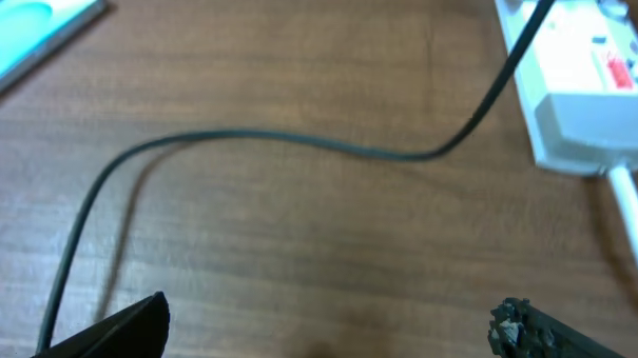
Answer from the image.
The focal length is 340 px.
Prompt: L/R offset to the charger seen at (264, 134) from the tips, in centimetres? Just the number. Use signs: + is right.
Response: -3.9

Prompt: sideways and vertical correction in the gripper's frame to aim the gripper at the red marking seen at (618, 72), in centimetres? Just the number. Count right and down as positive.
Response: [14.2, -5.4]

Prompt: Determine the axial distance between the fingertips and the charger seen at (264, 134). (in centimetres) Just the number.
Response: 11.0

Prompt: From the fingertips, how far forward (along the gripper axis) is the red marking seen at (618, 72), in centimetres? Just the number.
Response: 10.8

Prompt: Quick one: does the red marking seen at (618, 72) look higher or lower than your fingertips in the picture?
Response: higher

